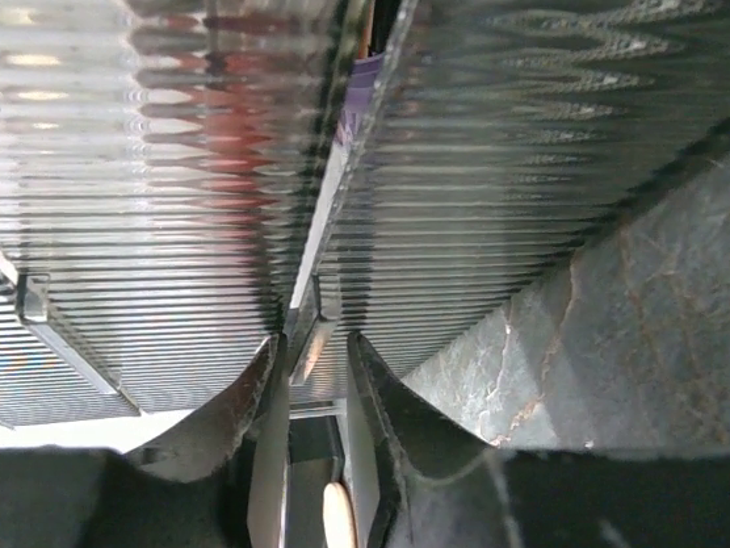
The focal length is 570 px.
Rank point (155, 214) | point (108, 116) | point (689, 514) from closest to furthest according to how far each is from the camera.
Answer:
point (689, 514) < point (108, 116) < point (155, 214)

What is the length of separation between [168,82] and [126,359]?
0.109 meters

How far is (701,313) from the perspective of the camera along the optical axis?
0.092 m

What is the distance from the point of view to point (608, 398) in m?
0.114

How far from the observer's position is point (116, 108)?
0.208 feet

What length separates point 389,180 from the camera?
0.273ft

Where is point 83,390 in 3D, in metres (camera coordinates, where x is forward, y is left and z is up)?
(0.177, 0.092, -0.038)

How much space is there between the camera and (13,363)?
0.144 metres

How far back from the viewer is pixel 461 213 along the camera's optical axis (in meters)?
0.095

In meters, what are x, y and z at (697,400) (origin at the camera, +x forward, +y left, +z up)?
(0.093, -0.053, -0.020)

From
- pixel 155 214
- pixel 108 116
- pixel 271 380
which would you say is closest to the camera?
pixel 108 116

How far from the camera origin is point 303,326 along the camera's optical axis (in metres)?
0.139

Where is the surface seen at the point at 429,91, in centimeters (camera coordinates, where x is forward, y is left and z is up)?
(6.6, -0.7, 2.1)

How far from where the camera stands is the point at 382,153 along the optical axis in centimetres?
7.7

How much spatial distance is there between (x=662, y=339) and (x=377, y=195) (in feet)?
0.182

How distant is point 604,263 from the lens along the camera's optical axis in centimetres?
11.3

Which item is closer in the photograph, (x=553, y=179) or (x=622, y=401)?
(x=553, y=179)

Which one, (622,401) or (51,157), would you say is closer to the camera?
(51,157)

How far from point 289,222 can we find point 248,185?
0.013 metres

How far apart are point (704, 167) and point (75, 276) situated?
0.350 feet

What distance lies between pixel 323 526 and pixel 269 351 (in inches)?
13.81

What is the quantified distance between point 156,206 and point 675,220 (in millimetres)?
83

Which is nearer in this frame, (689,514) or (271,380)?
(689,514)
